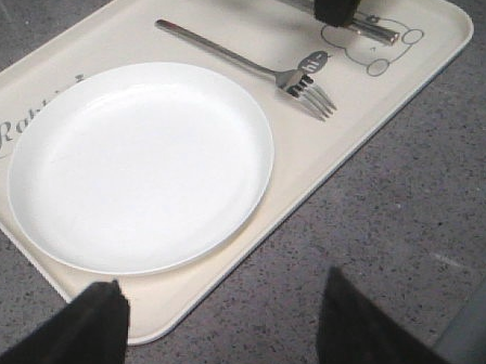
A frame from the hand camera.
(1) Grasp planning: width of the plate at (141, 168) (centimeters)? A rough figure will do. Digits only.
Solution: 18
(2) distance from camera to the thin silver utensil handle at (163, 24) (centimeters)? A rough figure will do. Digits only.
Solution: 47
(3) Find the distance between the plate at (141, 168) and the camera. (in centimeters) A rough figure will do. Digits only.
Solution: 38
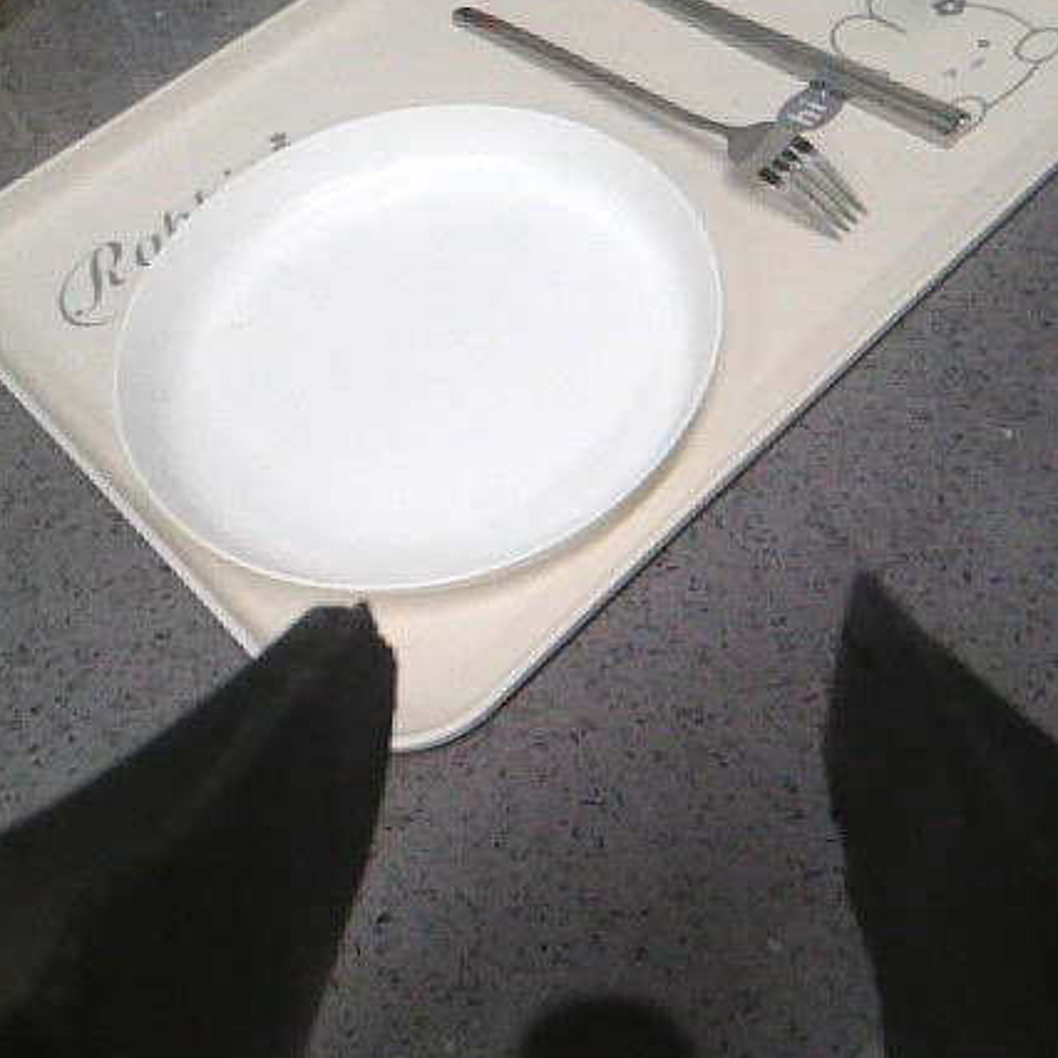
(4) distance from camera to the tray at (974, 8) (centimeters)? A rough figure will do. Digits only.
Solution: 45
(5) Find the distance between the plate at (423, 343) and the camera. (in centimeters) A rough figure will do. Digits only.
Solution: 38
